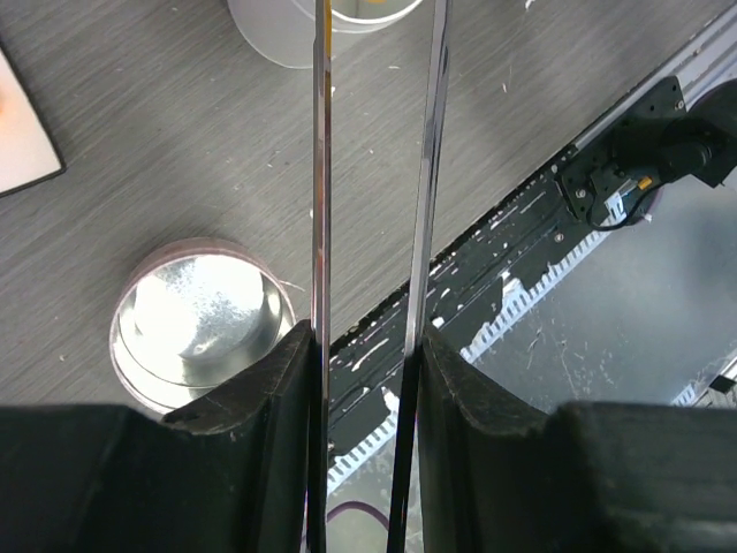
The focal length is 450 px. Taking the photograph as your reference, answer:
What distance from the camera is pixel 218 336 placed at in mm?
406

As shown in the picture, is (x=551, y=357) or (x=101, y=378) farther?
(x=551, y=357)

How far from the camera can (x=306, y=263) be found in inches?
16.64

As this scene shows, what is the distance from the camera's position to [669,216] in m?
0.594

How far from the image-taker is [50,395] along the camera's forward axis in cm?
36.6

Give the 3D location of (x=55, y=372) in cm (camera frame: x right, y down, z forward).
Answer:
(-25.5, 7.7, 36.3)

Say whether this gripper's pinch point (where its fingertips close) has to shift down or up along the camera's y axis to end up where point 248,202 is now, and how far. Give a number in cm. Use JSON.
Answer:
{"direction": "up", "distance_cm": 8.3}

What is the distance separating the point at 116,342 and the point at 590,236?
51.4 centimetres

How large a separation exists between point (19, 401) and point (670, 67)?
752mm

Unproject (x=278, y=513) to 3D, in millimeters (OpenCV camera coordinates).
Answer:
(-17, 45, 86)

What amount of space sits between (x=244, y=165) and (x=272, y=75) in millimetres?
77

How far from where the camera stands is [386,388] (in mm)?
488

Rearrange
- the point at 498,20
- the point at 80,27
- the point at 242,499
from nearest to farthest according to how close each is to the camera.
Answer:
the point at 242,499 → the point at 80,27 → the point at 498,20

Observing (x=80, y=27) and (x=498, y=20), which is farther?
(x=498, y=20)

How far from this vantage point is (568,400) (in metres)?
0.605

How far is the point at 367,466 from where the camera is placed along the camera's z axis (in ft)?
1.653

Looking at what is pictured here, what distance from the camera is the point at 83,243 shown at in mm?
348

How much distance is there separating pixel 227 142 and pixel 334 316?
0.187 m

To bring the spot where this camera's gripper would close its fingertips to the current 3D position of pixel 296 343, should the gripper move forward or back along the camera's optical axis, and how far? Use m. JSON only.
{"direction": "back", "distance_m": 0.029}

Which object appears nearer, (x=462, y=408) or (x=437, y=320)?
(x=462, y=408)

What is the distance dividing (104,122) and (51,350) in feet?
0.607

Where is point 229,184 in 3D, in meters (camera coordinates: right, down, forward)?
(-0.117, -0.079, 0.379)

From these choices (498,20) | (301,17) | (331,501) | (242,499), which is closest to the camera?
(242,499)

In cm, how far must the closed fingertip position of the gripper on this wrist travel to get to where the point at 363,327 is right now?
31.7

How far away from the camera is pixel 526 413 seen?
76mm

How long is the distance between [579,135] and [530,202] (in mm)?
100

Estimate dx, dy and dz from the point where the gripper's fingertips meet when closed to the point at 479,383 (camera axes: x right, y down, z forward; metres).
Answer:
(0.025, 0.005, -0.056)
